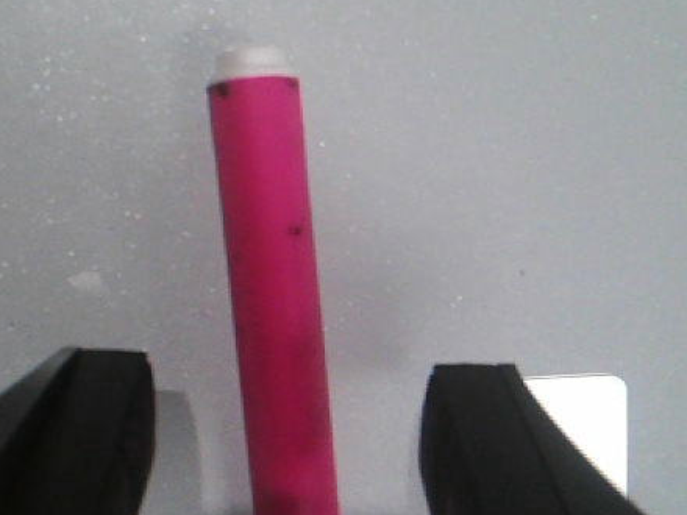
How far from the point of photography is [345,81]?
0.456 feet

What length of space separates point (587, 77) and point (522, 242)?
3.3 centimetres

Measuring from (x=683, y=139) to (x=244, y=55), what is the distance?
8.4 centimetres

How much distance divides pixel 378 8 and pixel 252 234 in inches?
1.91

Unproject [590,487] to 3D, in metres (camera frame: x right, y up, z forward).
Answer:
(0.027, -0.025, 0.086)

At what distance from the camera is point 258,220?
0.125 m

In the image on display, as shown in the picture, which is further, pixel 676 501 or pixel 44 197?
pixel 676 501

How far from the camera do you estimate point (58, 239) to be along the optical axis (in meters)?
0.135

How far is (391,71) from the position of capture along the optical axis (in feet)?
0.459

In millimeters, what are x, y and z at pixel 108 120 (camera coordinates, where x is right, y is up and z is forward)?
(-42, 24, 134)

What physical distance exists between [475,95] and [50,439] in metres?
0.094

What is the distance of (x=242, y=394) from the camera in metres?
0.133

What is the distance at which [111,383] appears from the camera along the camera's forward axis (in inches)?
4.01

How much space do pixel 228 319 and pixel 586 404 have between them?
0.070 m

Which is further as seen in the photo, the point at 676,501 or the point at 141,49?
the point at 676,501

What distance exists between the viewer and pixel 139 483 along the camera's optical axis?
4.29 inches

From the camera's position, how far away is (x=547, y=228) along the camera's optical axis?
0.147 metres

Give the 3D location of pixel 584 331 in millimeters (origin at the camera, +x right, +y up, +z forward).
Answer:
(46, -14, 150)

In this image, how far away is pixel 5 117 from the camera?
13.1cm
